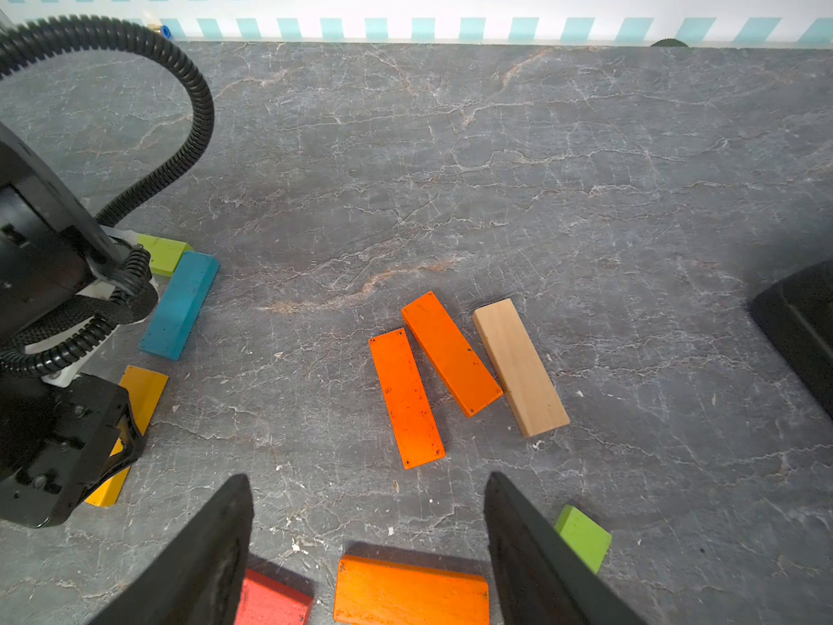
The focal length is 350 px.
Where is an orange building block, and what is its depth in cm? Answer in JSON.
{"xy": [416, 433], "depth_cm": 24.1}
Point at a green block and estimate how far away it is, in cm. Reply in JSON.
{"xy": [583, 535], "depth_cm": 21.0}
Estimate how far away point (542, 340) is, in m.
0.271
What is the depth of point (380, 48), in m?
0.434
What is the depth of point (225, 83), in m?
0.441
